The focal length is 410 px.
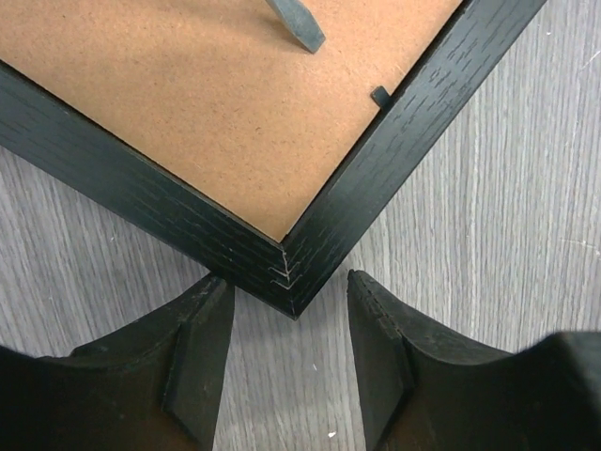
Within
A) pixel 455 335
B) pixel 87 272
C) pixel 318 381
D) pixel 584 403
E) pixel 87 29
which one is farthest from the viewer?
pixel 318 381

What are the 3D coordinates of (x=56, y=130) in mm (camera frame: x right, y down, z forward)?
(-68, -27, 112)

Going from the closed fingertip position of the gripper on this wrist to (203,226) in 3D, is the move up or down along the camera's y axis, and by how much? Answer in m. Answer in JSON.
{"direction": "up", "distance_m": 0.018}

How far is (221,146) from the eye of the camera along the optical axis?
121 mm

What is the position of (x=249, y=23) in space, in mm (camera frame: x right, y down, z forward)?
(-14, -56, 113)

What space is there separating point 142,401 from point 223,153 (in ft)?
0.255

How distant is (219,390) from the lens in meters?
0.121

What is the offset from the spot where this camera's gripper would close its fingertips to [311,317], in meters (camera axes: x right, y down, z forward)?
(0.008, 0.018, 0.012)

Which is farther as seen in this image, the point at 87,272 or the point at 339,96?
the point at 87,272

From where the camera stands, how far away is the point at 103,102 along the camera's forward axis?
11.3cm

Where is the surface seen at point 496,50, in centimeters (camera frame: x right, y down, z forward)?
(6.0, -5.3, 12.4)

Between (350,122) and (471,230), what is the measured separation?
0.234ft

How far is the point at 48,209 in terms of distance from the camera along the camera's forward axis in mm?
136

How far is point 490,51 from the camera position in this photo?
0.405 feet

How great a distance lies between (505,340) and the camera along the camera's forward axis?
0.177m

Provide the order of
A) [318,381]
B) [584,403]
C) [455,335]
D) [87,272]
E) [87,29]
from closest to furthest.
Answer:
[584,403] → [455,335] → [87,29] → [87,272] → [318,381]

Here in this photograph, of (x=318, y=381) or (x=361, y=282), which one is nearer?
(x=361, y=282)

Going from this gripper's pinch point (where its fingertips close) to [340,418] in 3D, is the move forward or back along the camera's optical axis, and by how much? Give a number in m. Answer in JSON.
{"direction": "forward", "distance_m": 0.028}

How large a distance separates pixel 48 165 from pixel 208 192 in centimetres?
4.5

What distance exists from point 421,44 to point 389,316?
0.081m

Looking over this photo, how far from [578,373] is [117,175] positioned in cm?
11.6

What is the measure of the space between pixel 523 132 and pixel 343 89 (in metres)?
0.077

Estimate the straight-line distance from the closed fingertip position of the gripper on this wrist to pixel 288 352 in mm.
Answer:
36

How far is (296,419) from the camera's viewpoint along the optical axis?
0.174 metres

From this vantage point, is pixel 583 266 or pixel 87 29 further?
pixel 583 266

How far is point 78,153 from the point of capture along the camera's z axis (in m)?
0.114

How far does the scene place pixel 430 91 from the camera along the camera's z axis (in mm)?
124
